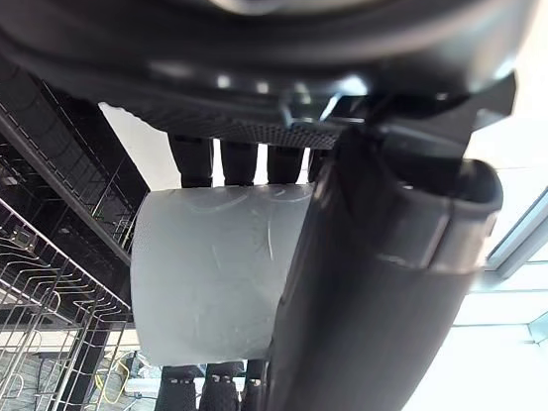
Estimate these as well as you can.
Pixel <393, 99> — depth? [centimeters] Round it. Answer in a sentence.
Along the camera's viewing axis, pixel <393, 99> is 5cm out.

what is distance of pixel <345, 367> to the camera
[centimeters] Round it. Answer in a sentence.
From the viewpoint of this photo, pixel <345, 367> is 6cm away.

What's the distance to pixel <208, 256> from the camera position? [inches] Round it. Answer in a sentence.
Pixel <208, 256> has a depth from the camera of 4in.

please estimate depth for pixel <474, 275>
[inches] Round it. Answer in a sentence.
The camera is separated from pixel <474, 275> by 2in.

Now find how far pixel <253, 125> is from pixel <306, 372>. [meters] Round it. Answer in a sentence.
A straight line from pixel <306, 372> to pixel <253, 125> would be 0.06m long.

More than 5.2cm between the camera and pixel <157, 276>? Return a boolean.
True

